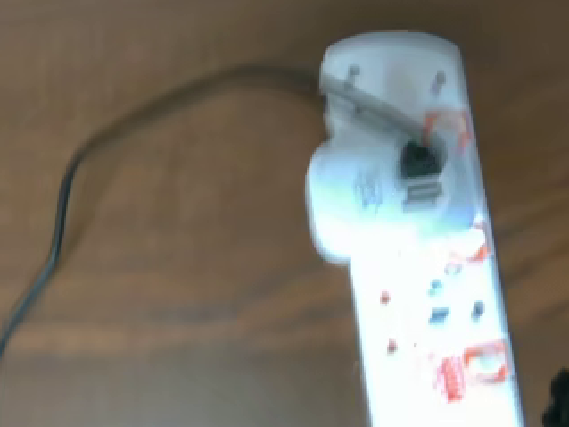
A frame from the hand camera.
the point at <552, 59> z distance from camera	30.7 centimeters
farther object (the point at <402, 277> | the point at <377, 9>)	The point at <377, 9>
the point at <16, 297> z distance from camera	30.0 centimeters
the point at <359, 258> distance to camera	26.8 centimeters
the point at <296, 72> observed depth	31.3 centimeters
